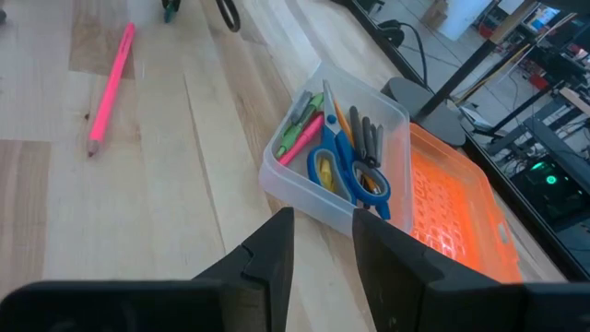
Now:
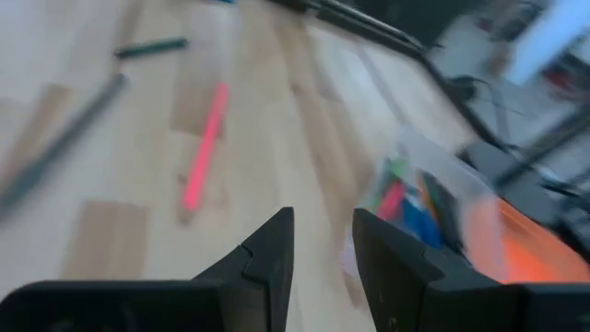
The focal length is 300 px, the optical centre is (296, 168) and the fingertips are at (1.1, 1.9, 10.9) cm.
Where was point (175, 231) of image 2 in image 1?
[81, 164]
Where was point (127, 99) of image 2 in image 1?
[11, 38]
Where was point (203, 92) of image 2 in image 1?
[104, 34]
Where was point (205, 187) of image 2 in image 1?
[113, 123]
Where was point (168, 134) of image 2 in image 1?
[65, 74]
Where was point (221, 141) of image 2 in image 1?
[132, 80]
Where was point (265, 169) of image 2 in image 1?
[181, 105]
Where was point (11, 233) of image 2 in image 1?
out of view
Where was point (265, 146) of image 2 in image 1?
[180, 84]
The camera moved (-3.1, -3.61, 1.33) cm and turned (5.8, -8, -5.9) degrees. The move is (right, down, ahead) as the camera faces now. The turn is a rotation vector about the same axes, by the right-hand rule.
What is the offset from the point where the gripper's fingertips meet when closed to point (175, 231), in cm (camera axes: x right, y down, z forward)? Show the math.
Same point in image 1: (81, 164)
Lens distortion: small
With the camera's turn undone = (81, 164) rotated by (-5.8, 8, 5.9) degrees = (139, 175)
Shift in y = 175 - 231 = -56 px
Pixels from centre = 175 - 168 = 7 px
Depth = (focal length × move down - pixels from centre × move ahead) / shift = (300 × (-3.61) - 7 × 1.33) / (-56) = (-1083 - 9.31) / (-56) = -1092.31 / (-56) = 19.5 cm
Right of the camera = (x - centre x) × depth / focal length = (175 - 296) × 19.5 / 300 = -7.9 cm
Down from the camera = (y - centre y) × depth / focal length = (231 - 168) × 19.5 / 300 = 4.1 cm
Offset = (right, down, depth) - fingertips = (-7.9, 4.1, 19.5) - (1.1, 1.9, 10.9) = (-9.0, 2.2, 8.6) cm
Between the fingers? no
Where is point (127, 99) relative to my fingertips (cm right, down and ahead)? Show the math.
Same point in image 1: (11, 38)
Lens distortion: small
With the camera's turn undone = (11, 38) rotated by (-5.8, 8, 5.9) degrees = (101, 62)
Shift in y = 62 - 99 = -37 px
Pixels from centre = 62 - 168 = -106 px
Depth = (focal length × move down - pixels from centre × move ahead) / shift = (300 × (-3.61) - (-106) × 1.33) / (-37) = (-1083 - (-140.98)) / (-37) = -942.02 / (-37) = 25.5 cm
Right of the camera = (x - centre x) × depth / focal length = (127 - 296) × 25.5 / 300 = -14.4 cm
Down from the camera = (y - centre y) × depth / focal length = (99 - 168) × 25.5 / 300 = -5.9 cm
Offset = (right, down, depth) - fingertips = (-14.4, -5.9, 25.5) - (1.1, 1.9, 10.9) = (-15.5, -7.8, 14.6) cm
Between the fingers? no
